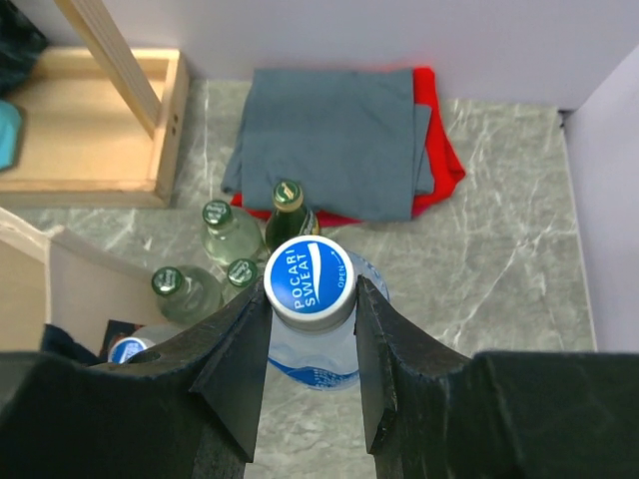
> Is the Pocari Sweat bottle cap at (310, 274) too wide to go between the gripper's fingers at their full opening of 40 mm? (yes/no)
no
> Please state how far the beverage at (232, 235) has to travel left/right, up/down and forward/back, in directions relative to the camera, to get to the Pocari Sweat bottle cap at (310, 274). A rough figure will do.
right by 90 mm, down by 14 mm, back by 270 mm
